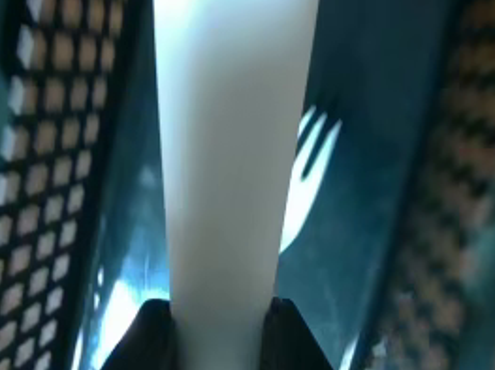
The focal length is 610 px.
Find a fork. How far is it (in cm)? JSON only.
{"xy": [320, 126], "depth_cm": 20.4}
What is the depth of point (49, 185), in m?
0.18
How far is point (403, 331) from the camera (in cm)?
17.0
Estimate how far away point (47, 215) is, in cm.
18.5
